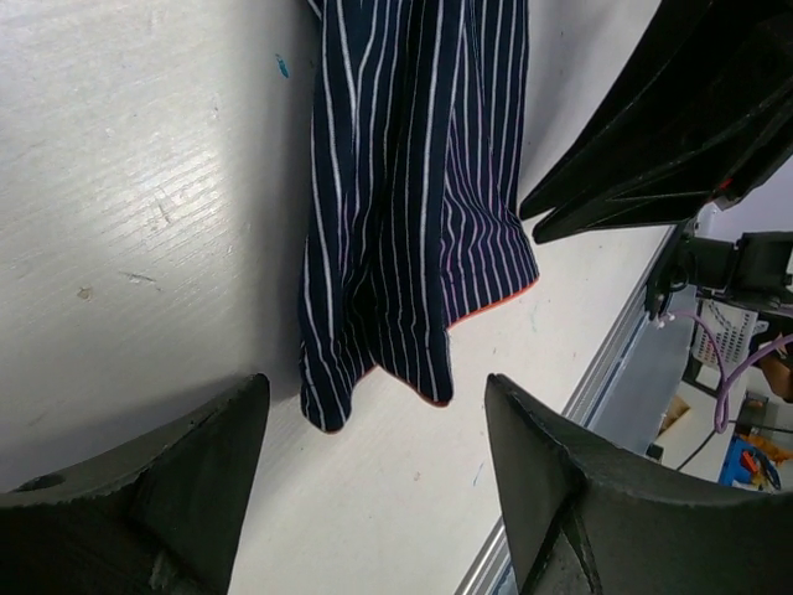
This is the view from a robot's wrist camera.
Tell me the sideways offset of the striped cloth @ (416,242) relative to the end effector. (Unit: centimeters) right 1.2
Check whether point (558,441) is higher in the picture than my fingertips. no
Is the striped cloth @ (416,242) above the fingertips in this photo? yes
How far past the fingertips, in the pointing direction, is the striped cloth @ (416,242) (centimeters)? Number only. 3.5
